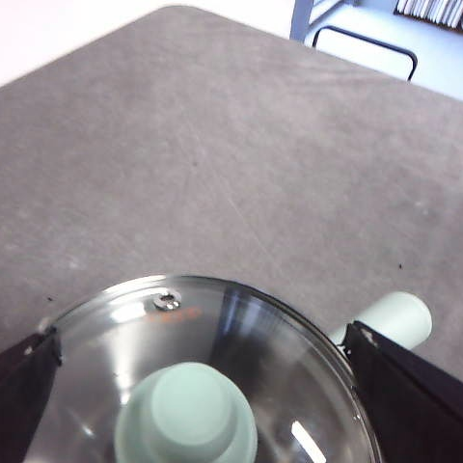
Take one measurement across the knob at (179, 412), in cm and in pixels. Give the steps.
Real span ≈ 4.7 cm
Endpoints: (120, 412), (252, 412)
Span in the image = 252 − 120 = 132 px
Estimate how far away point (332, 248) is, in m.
0.44
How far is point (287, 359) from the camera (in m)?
0.20
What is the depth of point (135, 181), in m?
0.48
